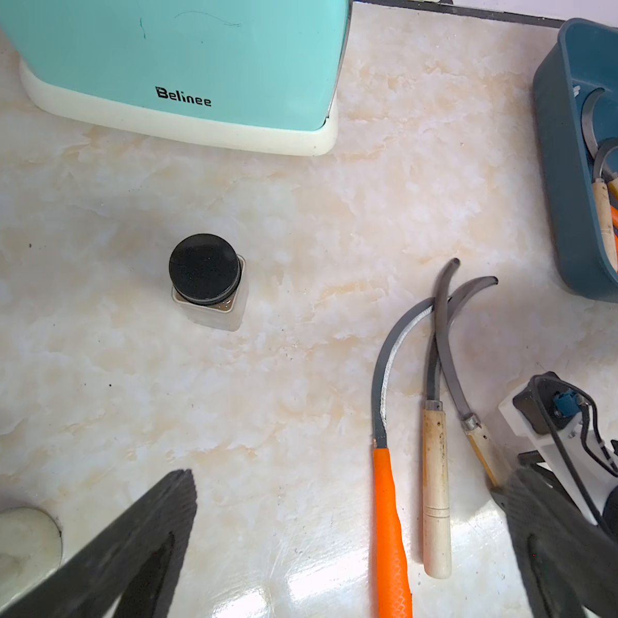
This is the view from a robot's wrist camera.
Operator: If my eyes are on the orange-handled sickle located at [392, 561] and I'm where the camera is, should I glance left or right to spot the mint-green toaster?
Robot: left
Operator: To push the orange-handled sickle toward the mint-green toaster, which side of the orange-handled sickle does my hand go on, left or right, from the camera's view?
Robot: right
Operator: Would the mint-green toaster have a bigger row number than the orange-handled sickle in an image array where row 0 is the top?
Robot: no
